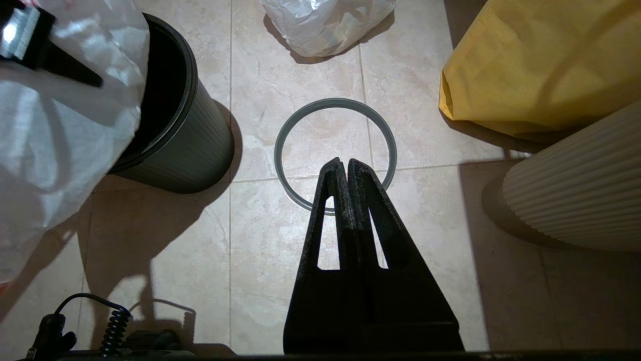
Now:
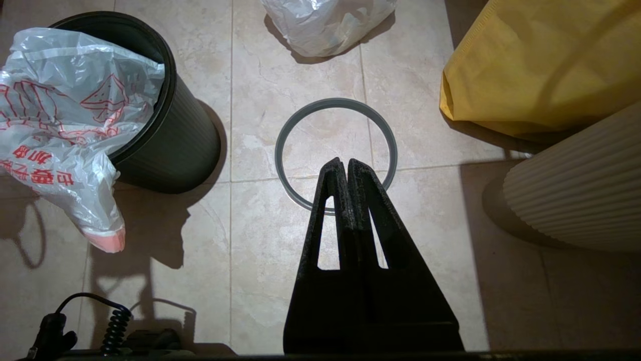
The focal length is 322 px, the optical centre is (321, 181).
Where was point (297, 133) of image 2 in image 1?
[296, 133]
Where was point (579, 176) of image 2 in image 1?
[578, 176]
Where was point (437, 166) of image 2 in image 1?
[436, 166]
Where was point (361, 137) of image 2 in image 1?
[360, 136]
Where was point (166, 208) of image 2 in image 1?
[166, 209]
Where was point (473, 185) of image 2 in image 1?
[472, 184]
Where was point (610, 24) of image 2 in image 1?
[609, 24]
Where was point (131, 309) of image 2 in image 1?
[130, 309]
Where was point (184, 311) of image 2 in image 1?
[184, 311]
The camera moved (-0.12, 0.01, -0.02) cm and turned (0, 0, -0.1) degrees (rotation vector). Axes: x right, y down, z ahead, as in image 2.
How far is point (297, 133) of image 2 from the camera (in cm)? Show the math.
Same point in image 1: (296, 133)
Lens distortion: small
With the camera's turn undone = (296, 133) rotated by (0, 0, 0.1) degrees = (296, 133)
Parallax in x = 296 - 297 = -1 px, too small to triangulate
Depth ≈ 70.5 cm
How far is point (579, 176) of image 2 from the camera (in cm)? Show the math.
Same point in image 1: (578, 176)
Lens distortion: small
With the camera's turn undone = (578, 176) rotated by (0, 0, 0.1) degrees = (578, 176)
Parallax in x = 578 - 579 = -1 px, too small to triangulate
Depth ≈ 38.9 cm
